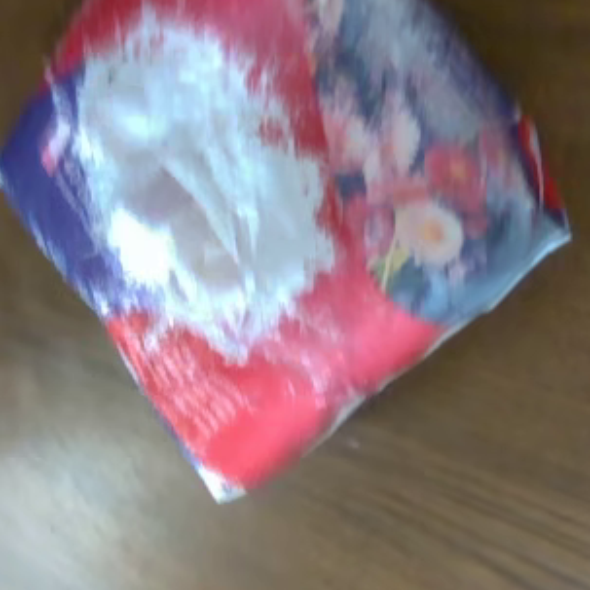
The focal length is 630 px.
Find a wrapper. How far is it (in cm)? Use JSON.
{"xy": [267, 168], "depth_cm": 14.2}
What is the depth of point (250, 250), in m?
0.15
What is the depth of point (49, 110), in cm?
17.3
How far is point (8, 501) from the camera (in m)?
0.31
